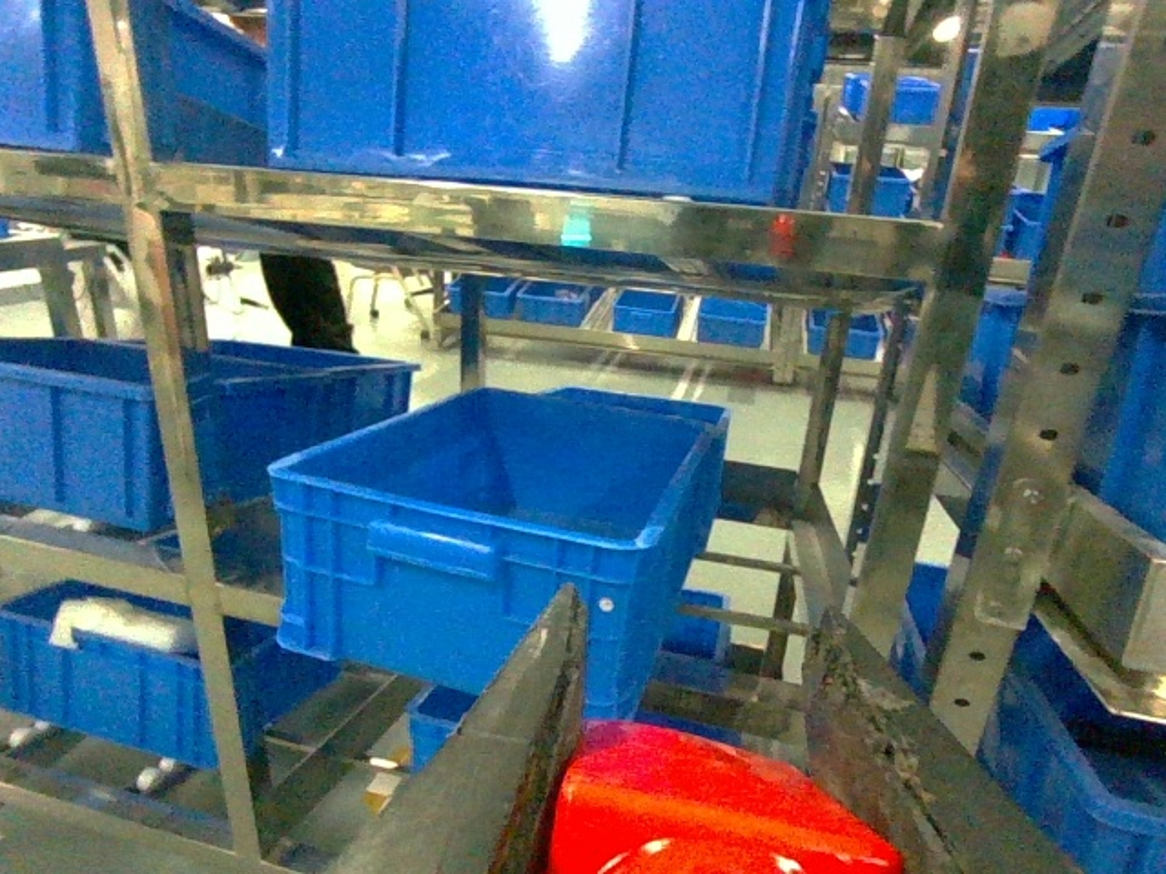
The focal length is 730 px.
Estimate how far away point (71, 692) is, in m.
1.059
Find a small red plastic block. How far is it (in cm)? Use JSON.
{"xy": [653, 800], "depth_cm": 6.9}
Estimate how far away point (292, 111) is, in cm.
62.1
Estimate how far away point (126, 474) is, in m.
0.818
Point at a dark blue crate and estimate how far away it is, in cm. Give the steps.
Location: (560, 95)
Edge pixels: (272, 102), (808, 102)
Apparent size = 808 − 272 = 536 px
Real size ≈ 44.3 cm
Distance from the camera = focal length × real size ÷ apparent size = 730 × 44.3 ÷ 536 = 60.3 cm
